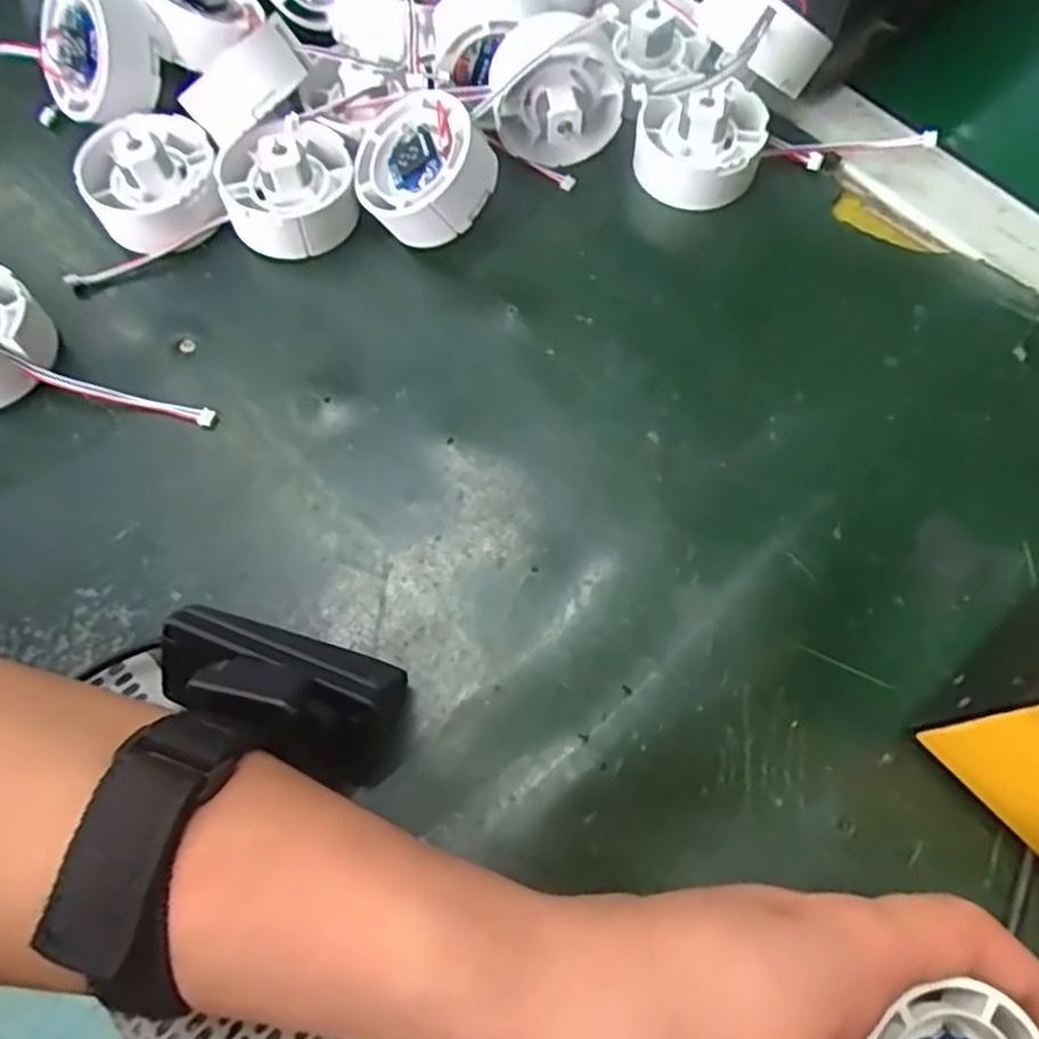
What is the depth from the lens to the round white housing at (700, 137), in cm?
33.4
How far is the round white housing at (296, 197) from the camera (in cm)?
32.3
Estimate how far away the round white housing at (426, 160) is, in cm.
31.9
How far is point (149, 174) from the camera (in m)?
0.306
